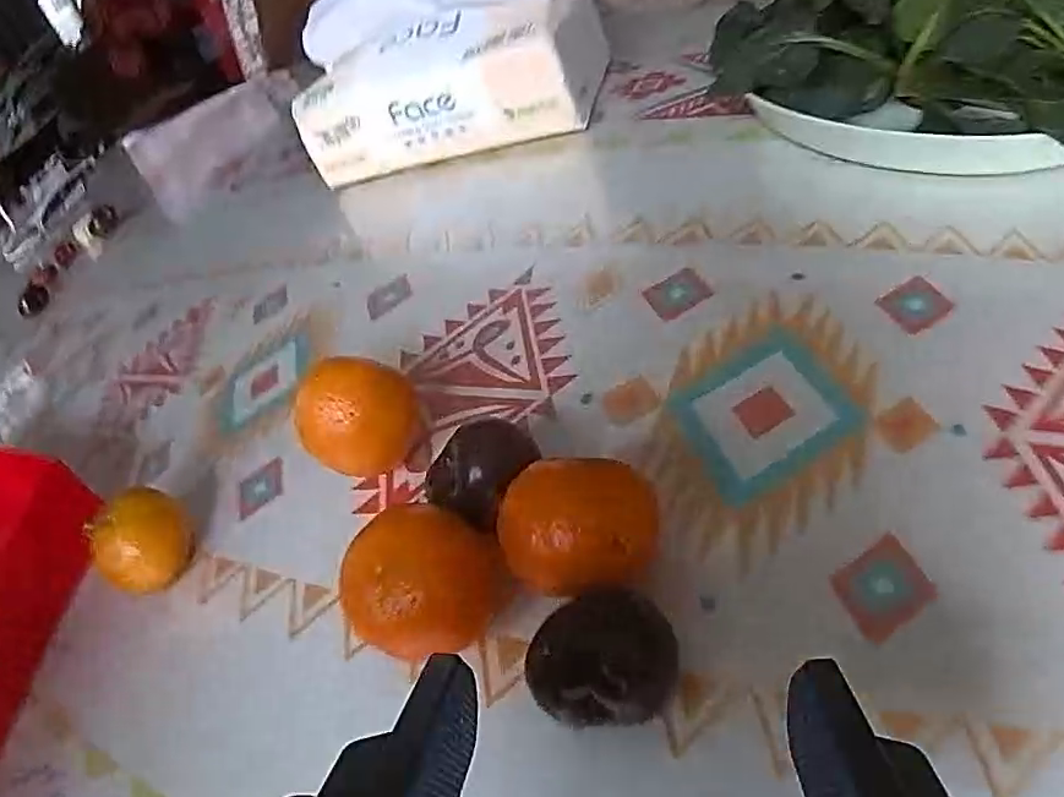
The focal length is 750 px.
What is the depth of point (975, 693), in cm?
12.8
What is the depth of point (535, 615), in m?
0.164
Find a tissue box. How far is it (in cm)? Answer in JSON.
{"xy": [479, 78], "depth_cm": 28.5}
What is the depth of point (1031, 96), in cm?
18.4
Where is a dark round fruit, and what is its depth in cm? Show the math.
Location: (601, 659)
Opposite edges: (525, 657), (678, 657)
Size in the image = 678 − 525 = 153 px
Actual size ≈ 2.8 cm
Depth = focal length × actual size ÷ size in the image = 750 × 2.8 ÷ 153 = 13.7 cm
